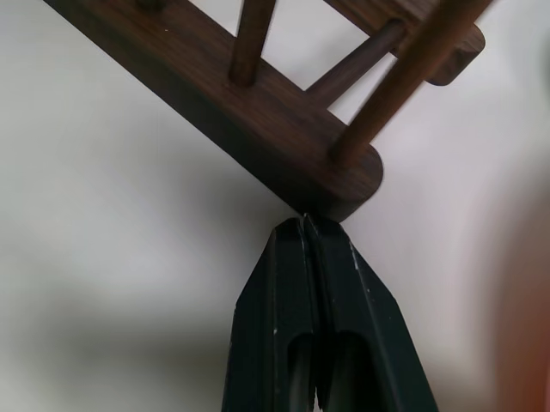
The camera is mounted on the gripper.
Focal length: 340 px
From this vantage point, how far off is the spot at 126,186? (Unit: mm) 98 mm
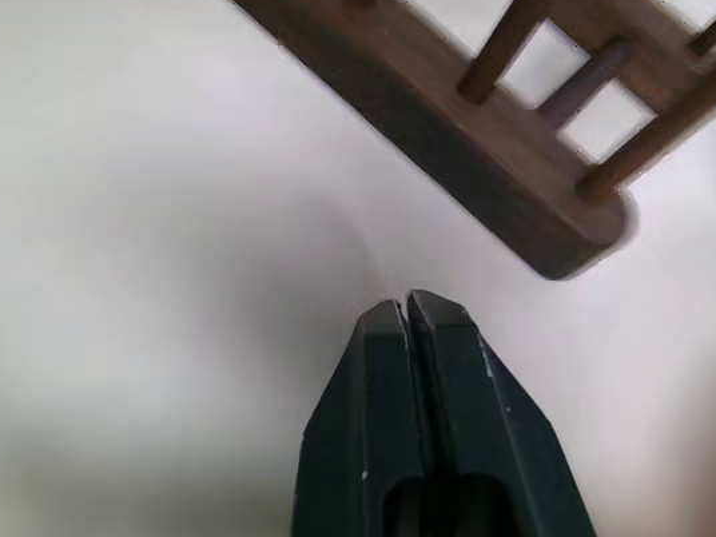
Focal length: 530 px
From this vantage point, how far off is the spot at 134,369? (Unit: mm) 97 mm
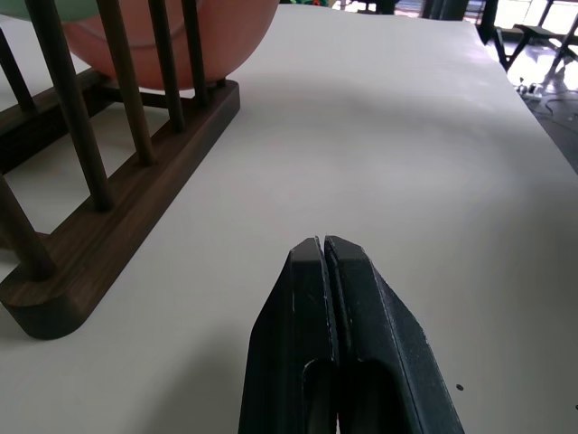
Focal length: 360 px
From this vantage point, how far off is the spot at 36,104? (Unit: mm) 230 mm
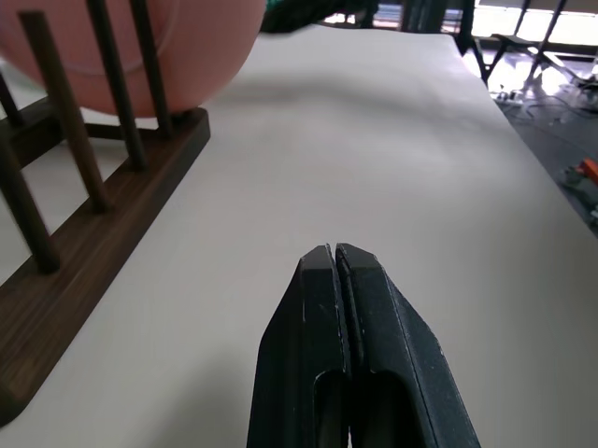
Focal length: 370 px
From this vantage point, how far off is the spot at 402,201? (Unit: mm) 218 mm
